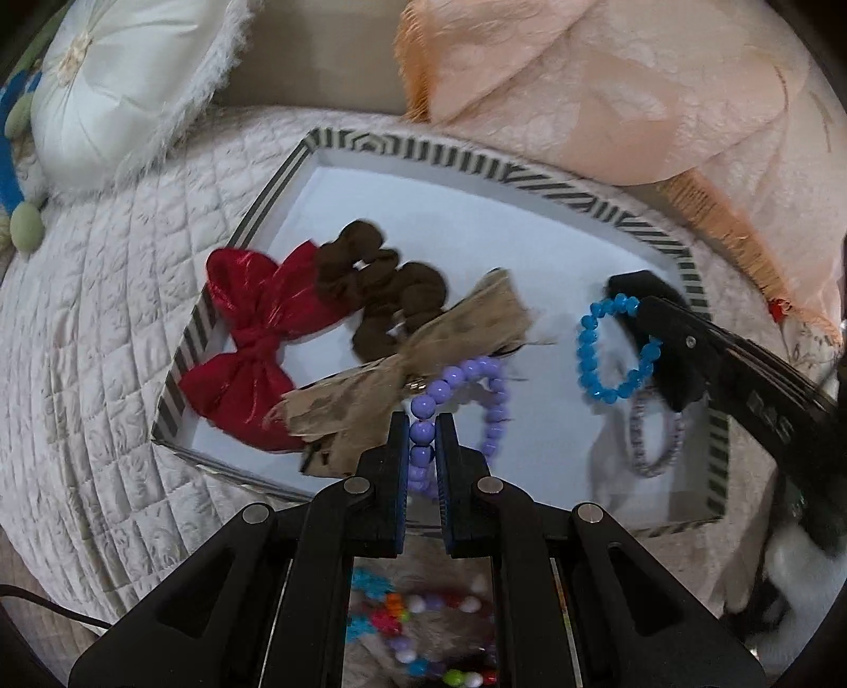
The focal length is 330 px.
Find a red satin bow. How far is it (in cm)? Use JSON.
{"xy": [266, 302], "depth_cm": 14.6}
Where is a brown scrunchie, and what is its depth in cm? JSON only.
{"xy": [413, 290], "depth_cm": 14.7}
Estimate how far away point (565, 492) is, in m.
0.153
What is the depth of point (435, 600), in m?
0.120
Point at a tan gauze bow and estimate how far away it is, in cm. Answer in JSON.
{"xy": [342, 414], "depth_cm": 13.0}
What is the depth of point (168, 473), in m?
0.129
